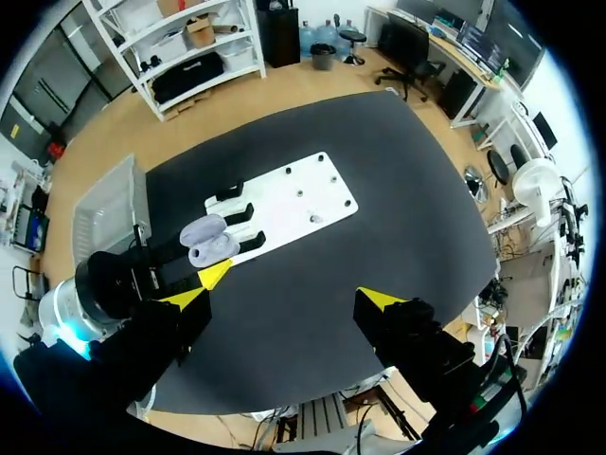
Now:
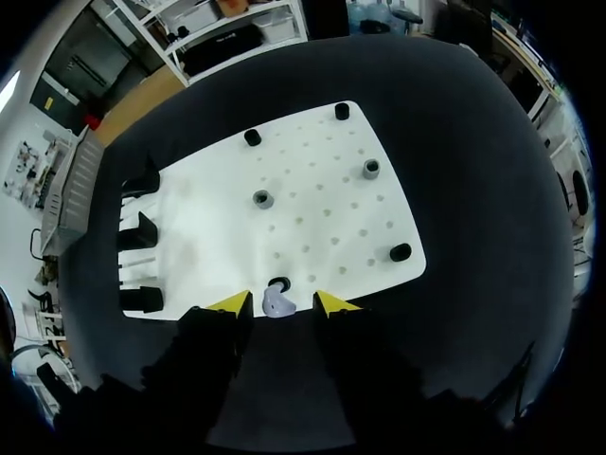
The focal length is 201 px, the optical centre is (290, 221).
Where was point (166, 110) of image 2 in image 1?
[214, 149]
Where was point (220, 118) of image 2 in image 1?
[263, 160]
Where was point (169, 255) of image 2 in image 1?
[259, 223]
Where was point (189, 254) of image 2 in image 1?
[271, 219]
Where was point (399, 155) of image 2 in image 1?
[343, 173]
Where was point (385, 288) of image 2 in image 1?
[346, 216]
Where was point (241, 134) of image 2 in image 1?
[281, 169]
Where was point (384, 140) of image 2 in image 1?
[338, 168]
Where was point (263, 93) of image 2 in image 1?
[282, 147]
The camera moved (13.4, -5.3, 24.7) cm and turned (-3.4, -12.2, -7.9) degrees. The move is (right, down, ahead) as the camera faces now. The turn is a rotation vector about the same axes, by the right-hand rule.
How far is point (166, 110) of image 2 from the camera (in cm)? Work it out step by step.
Match in image 1: (214, 149)
Lens distortion: too large to triangulate
Depth ~ 24.1 cm
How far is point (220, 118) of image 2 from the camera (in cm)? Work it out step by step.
Match in image 1: (263, 160)
Lens distortion: too large to triangulate
Depth ~ 19.5 cm
